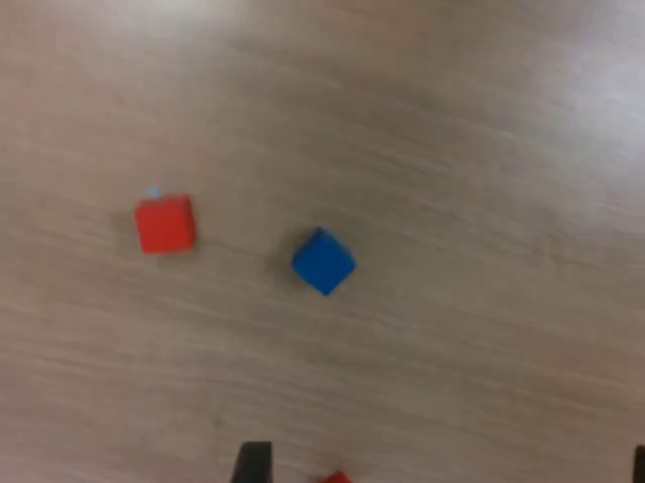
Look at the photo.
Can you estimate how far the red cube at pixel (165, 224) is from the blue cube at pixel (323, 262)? Around 8.5 cm, point to point.
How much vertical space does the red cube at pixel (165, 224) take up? Its top is 2.7 cm up.
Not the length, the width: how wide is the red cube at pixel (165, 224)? It measures about 2.9 cm.
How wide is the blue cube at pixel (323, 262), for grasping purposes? Probably around 2.8 cm.
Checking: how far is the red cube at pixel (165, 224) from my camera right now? Around 32.2 cm.
